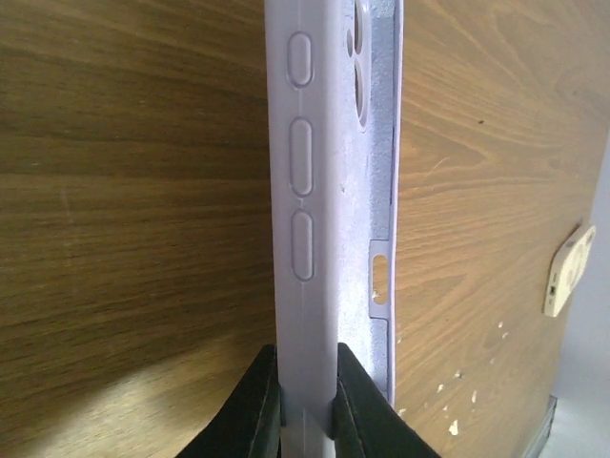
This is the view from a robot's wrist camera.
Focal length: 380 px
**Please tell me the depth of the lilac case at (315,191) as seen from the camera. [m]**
Around 0.060 m.

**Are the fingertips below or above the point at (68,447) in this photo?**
In the photo, the fingertips are above the point at (68,447).

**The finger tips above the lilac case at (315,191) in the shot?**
No.

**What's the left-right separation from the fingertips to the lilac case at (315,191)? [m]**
Roughly 0.001 m to the right for the lilac case at (315,191).

